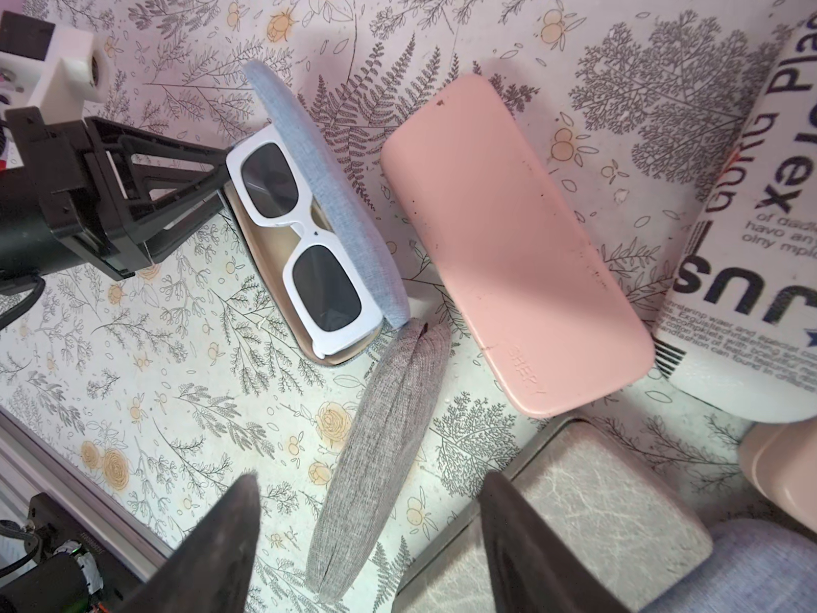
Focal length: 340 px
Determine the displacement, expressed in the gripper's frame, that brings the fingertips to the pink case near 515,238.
Measured from the fingertips in gripper coordinates, the pink case near 515,238 lies 7.3 cm to the right, 3.7 cm up and 10.8 cm forward.
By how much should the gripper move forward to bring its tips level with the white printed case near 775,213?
Approximately 7.8 cm.
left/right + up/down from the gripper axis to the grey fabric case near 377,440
It's 0.4 cm to the right and 6.2 cm down.
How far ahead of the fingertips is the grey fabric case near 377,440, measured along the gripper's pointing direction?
Still 7.8 cm.
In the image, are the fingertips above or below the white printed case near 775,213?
In the image, the fingertips are below the white printed case near 775,213.
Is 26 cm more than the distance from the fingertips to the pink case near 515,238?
yes
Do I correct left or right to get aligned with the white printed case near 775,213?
Right for the white printed case near 775,213.
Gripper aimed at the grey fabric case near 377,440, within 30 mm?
no
